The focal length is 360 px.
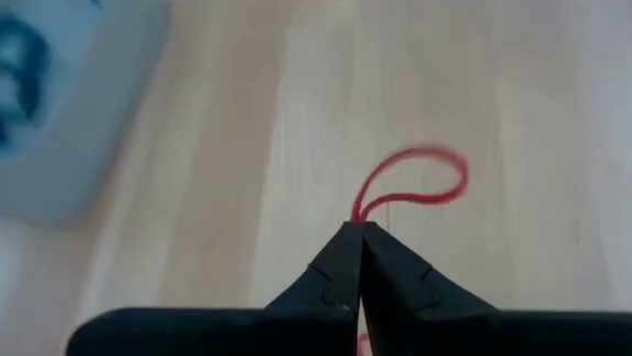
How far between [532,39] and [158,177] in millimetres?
249

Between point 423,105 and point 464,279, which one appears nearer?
point 464,279

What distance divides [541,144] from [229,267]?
18.9cm

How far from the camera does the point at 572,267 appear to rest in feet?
0.580

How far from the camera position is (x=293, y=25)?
0.800 feet

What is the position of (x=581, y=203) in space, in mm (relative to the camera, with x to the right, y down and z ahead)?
(143, 14, 186)

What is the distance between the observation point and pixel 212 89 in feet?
0.767

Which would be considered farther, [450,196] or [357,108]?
[357,108]

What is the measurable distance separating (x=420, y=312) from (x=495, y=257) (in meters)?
0.148

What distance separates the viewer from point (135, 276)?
0.654 ft

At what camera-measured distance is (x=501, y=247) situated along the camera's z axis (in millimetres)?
184

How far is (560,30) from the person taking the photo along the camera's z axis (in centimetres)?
22.1

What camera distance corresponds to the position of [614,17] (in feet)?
0.723

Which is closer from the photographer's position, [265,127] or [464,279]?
[464,279]

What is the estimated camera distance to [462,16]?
23.2cm

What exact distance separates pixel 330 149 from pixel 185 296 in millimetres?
113

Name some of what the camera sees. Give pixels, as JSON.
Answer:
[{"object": "red rubber band", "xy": [412, 181]}]

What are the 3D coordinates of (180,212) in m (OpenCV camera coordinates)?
(-0.078, 0.020, 0.209)
